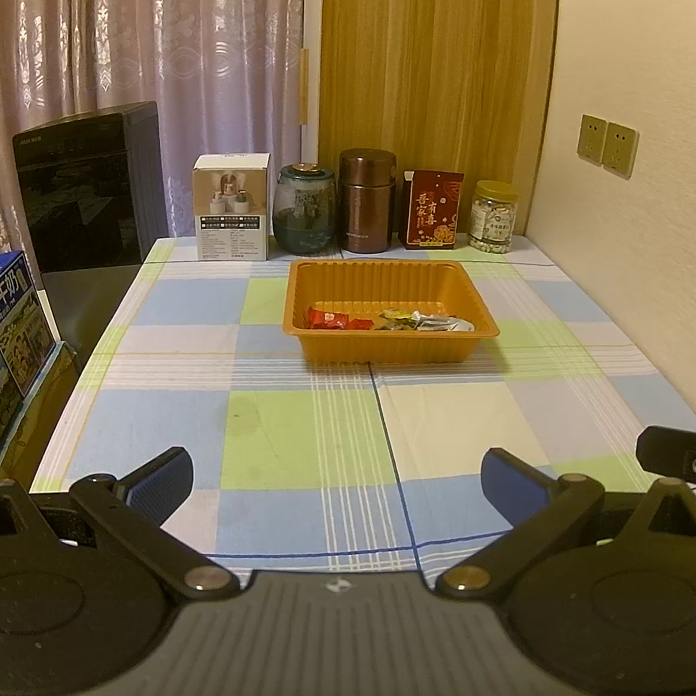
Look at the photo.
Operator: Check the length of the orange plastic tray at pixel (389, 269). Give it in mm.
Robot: 276 millimeters
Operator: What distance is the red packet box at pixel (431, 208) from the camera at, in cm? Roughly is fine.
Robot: 84 centimeters
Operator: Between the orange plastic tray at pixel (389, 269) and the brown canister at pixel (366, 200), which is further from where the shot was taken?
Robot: the brown canister
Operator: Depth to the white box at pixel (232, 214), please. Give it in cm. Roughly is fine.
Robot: 76 centimeters
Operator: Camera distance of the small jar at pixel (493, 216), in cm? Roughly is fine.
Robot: 85 centimeters
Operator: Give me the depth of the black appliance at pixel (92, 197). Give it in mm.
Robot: 878 millimeters
